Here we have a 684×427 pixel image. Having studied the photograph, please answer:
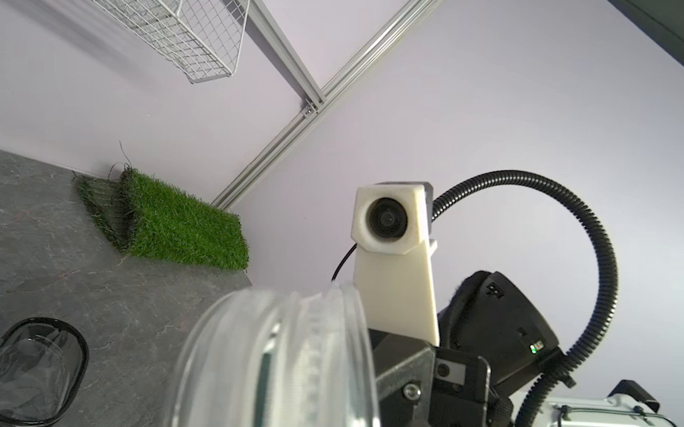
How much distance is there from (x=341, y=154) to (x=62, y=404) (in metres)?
0.729

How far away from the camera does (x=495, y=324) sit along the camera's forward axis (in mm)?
205

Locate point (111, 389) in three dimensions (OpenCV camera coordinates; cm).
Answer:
(-26.0, 18.6, 34.5)

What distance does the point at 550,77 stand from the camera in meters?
0.816

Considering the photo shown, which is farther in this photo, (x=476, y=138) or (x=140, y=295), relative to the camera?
(x=476, y=138)

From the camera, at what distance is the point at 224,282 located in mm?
715

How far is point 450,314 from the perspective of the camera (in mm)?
213

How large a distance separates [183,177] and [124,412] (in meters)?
0.523

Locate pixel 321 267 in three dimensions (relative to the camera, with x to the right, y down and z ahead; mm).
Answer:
(-53, 125, 840)

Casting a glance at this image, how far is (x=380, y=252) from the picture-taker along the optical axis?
0.149 m

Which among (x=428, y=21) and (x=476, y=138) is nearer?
(x=476, y=138)

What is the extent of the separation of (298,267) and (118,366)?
1.663 ft

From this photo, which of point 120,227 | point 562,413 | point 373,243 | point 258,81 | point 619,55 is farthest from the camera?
point 619,55

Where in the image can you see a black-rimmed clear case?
[27, 381]

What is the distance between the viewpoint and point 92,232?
1.573ft

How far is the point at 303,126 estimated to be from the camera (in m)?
0.906

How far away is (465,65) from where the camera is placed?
2.819 ft

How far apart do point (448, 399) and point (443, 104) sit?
0.792 metres
